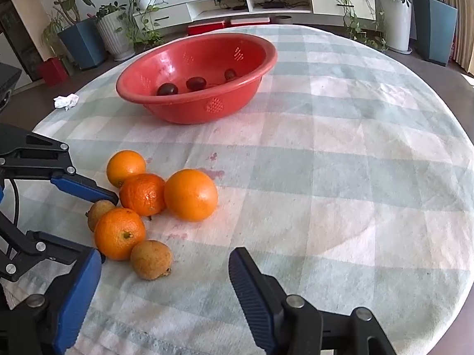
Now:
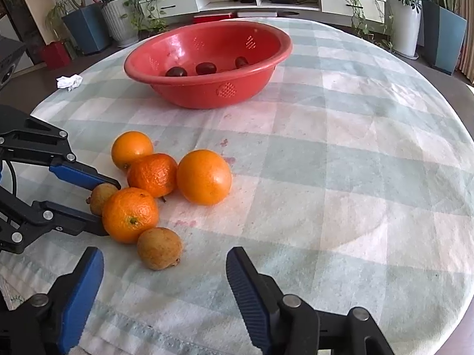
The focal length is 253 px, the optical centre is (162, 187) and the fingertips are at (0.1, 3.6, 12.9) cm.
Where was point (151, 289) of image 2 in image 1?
[146, 298]
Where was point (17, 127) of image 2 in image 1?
[19, 144]
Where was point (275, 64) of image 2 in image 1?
[261, 74]
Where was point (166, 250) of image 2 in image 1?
[154, 260]
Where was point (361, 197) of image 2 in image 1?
[348, 201]
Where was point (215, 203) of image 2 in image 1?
[204, 218]
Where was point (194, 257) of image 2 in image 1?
[186, 267]
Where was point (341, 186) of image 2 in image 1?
[328, 192]
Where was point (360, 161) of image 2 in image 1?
[348, 166]
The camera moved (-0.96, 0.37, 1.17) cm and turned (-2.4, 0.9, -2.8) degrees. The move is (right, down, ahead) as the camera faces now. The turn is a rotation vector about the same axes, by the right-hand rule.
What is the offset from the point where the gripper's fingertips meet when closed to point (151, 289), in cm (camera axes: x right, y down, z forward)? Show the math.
In image 1: (146, 298)
Lens distortion: small
With the camera's turn undone = (146, 298) rotated by (2.4, -0.9, 2.8) degrees = (137, 285)
Shift in x = 137 - 151 = -14 px
Pixels from centre = 137 - 162 = -25 px
Depth = (focal length · move right - pixels from centre · move ahead) / shift = (253 · (-0.96) - (-25) · 1.17) / (-14) = (-242.88 - (-29.25)) / (-14) = -213.63 / (-14) = 15.3 cm
Right of the camera ≈ -0.7 cm
Down from the camera ≈ 6.5 cm
Offset = (right, down, depth) - fingertips = (-0.7, 6.5, 15.3) - (0.1, 3.6, 12.9) = (-0.8, 2.9, 2.4) cm
Is that point where the fingertips would close? no
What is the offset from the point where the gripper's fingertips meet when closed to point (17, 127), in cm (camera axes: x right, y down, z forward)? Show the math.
In image 1: (19, 144)
Lens distortion: too large to triangulate
Depth ≈ 18.3 cm
Right of the camera ≈ -12.1 cm
Down from the camera ≈ -5.1 cm
Offset = (right, down, depth) - fingertips = (-12.1, -5.1, 18.3) - (0.1, 3.6, 12.9) = (-12.2, -8.7, 5.4) cm
Is that point where the fingertips would close? no
